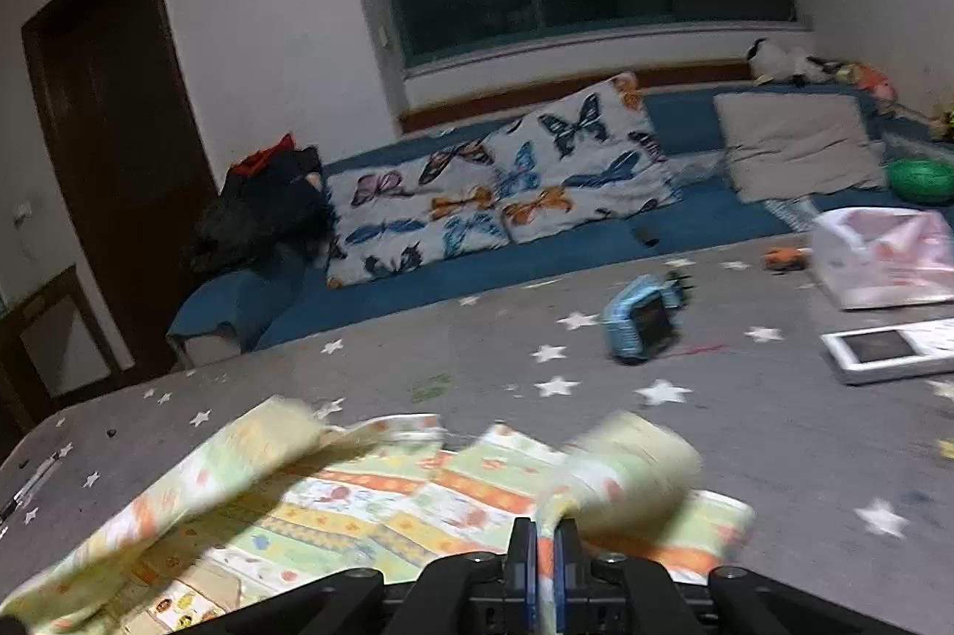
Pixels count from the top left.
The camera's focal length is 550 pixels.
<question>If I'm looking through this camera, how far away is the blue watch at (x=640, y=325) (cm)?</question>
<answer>Roughly 35.7 centimeters</answer>
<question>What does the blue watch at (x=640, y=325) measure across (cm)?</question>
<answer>Roughly 4.8 centimeters</answer>
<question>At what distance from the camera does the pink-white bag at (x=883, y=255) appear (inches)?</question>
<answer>Roughly 13.6 inches</answer>
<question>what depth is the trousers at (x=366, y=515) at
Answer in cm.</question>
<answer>Roughly 28.2 centimeters</answer>
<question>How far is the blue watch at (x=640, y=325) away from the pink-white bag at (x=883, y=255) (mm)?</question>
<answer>Roughly 204 millimeters</answer>
